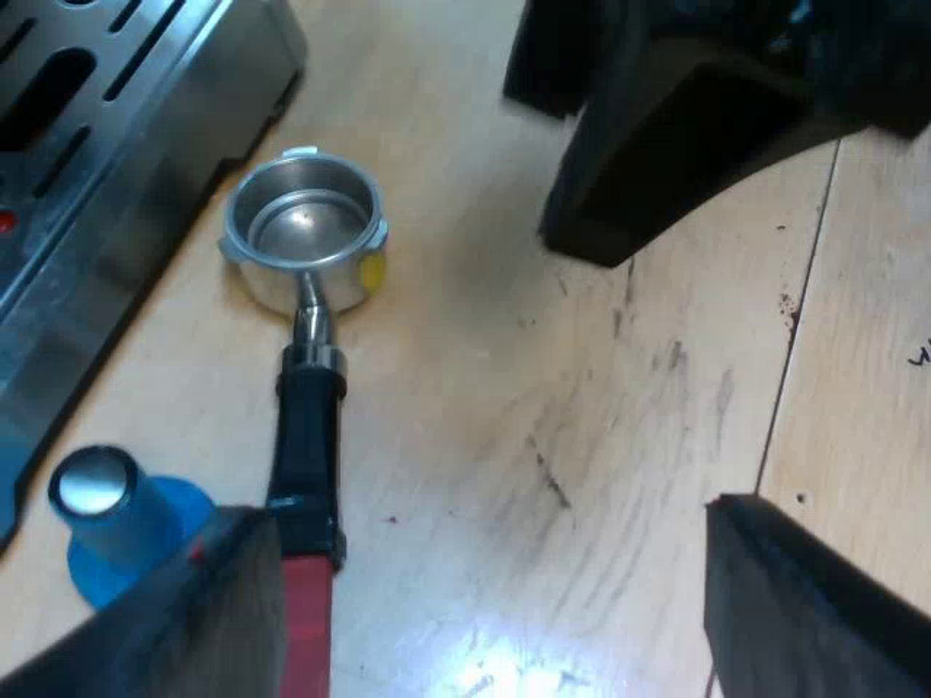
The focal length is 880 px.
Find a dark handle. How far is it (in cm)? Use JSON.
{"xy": [312, 391], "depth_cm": 31.9}
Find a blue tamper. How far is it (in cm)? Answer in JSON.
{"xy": [131, 519], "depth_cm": 25.3}
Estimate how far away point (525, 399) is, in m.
0.347
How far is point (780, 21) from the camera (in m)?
0.148
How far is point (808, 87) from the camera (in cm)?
14.8
